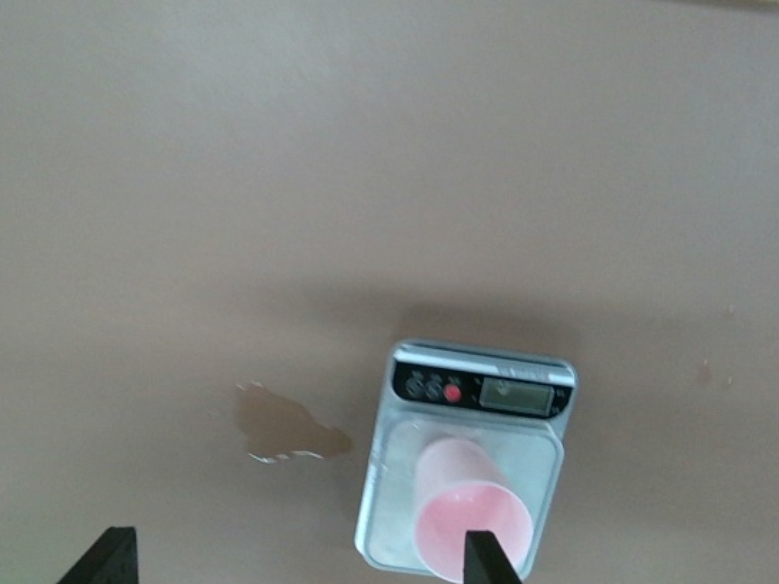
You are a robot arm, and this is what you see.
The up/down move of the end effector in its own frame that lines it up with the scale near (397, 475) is 0.073 m down.
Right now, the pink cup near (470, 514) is 0.214 m from the gripper tips.
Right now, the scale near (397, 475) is 0.279 m from the gripper tips.
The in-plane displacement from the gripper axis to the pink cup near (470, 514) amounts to 0.093 m to the right and 0.069 m down.
